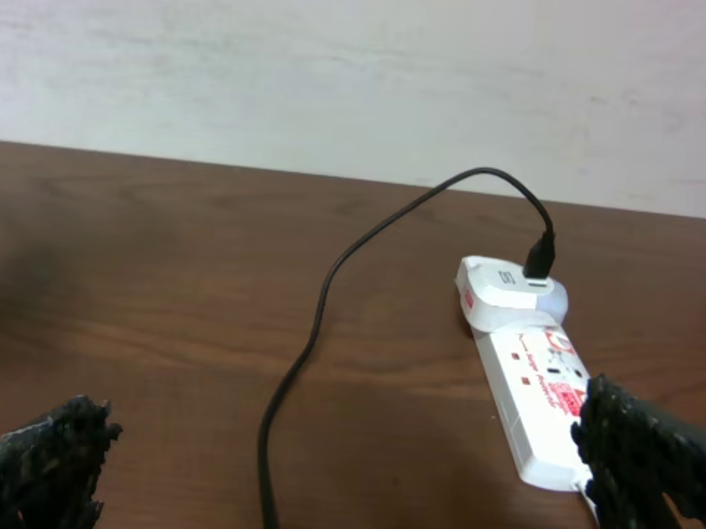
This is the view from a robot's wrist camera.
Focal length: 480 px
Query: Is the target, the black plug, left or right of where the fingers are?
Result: right
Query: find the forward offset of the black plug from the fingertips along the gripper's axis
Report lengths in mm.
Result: Looks like 269 millimeters.
